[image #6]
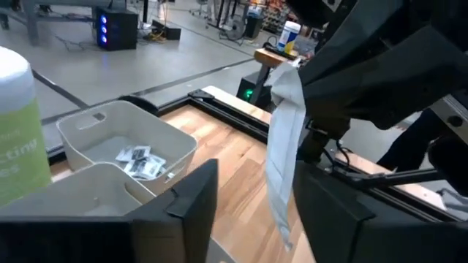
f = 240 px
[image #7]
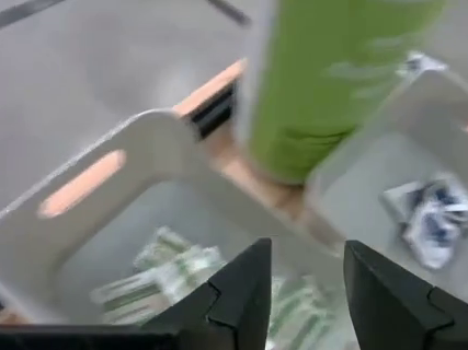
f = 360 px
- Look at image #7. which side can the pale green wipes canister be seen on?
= right
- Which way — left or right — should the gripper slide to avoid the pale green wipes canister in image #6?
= right
